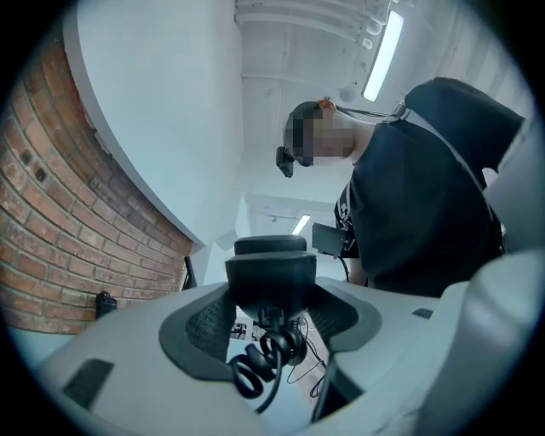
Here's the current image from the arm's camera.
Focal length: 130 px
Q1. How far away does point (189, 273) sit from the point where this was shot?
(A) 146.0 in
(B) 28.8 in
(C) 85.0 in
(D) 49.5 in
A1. B

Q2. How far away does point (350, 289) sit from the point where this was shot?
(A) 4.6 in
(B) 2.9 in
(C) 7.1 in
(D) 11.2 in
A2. B

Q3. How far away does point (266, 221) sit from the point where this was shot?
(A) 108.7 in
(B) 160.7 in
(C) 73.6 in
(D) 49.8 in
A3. B

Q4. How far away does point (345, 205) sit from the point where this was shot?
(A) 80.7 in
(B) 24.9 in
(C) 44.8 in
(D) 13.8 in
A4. D

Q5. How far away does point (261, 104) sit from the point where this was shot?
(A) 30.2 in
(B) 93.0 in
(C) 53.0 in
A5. C

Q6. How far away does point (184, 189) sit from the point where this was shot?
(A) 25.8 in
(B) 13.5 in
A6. A

